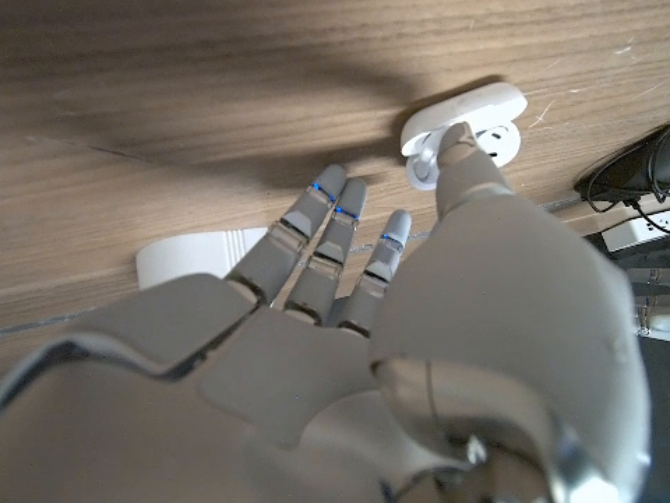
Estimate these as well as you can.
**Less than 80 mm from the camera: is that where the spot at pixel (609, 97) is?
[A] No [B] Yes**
A

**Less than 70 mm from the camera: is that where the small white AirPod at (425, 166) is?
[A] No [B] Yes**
A

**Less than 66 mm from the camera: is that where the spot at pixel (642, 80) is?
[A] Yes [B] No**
B

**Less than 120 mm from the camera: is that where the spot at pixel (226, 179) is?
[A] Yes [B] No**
B

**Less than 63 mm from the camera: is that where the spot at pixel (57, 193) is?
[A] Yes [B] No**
B

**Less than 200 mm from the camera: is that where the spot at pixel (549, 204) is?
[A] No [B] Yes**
A

